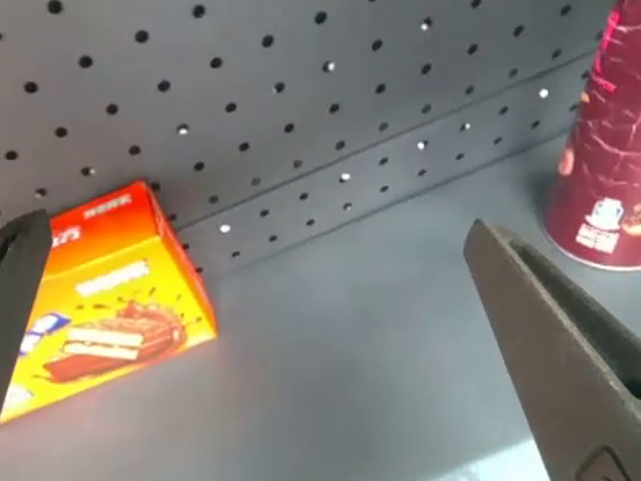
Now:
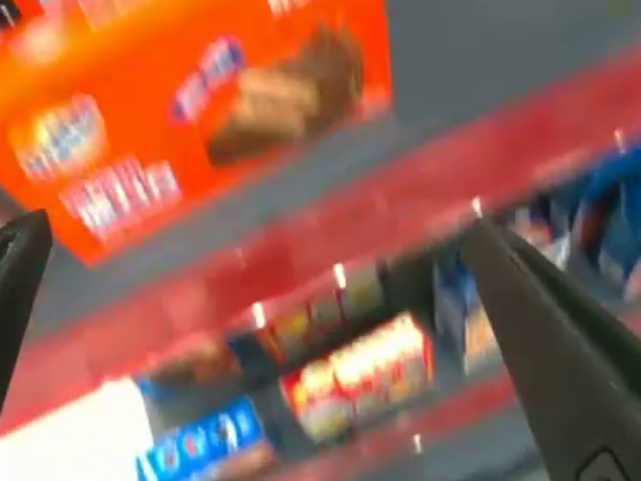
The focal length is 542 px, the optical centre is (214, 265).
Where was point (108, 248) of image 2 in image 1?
out of view
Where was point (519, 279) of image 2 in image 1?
on the gripper
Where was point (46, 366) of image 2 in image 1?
out of view
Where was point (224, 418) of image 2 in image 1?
out of view
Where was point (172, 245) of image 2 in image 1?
out of view
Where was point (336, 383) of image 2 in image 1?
out of view
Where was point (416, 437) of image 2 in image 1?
out of view
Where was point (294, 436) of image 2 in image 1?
out of view
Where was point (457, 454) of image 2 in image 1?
out of view
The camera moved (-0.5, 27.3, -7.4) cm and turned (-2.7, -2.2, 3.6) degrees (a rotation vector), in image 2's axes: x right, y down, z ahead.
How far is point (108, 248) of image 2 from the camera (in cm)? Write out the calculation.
In image 1: out of view, so can't triangulate
Estimated depth: about 26.9 cm
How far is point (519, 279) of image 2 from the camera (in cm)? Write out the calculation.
In image 1: it moves with the camera, so can't triangulate
Estimated depth: about 10.1 cm
